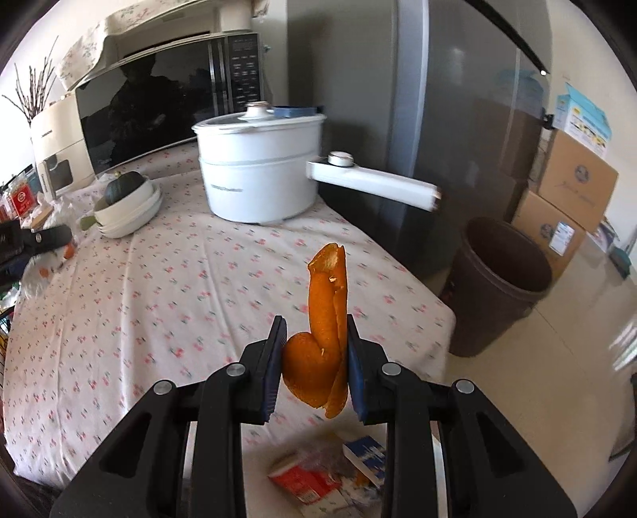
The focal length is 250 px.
Locate the long handle with one point.
Answer:
(374, 185)
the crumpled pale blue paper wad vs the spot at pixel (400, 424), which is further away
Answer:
Not found
Locate the curled orange peel with one point.
Answer:
(323, 327)
